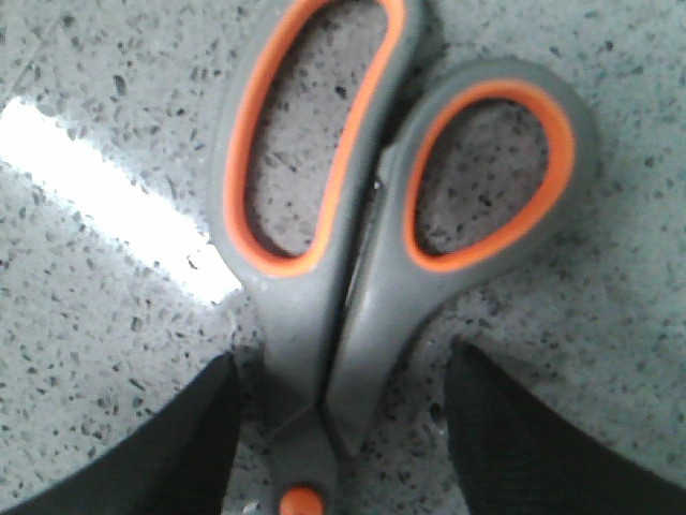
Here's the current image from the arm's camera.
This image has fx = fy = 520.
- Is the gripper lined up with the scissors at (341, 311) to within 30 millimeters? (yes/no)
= yes
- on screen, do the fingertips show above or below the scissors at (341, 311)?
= below
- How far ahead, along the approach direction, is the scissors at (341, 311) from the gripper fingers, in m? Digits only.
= 0.007
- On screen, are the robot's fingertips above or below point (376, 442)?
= above
